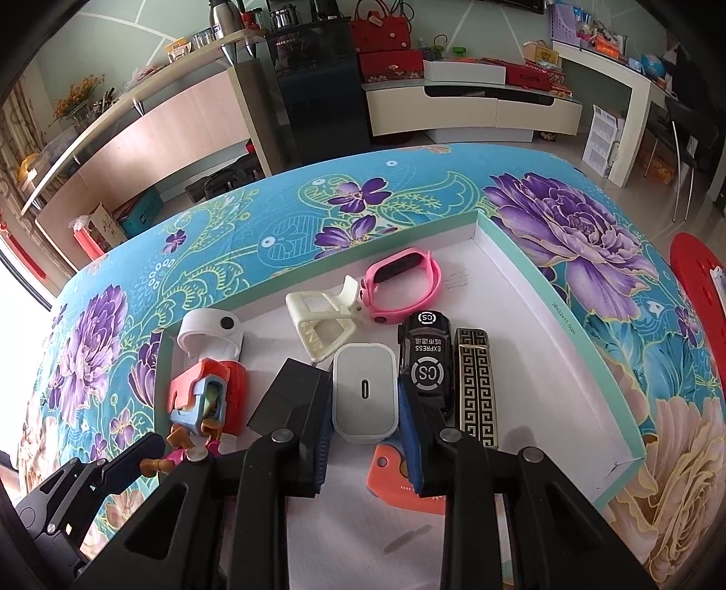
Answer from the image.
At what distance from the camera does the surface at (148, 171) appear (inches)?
40.7
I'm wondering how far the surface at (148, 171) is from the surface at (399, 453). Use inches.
67.2
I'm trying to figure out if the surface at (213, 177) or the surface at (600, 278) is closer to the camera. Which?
surface at (600, 278)
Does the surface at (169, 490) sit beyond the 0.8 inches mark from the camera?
yes
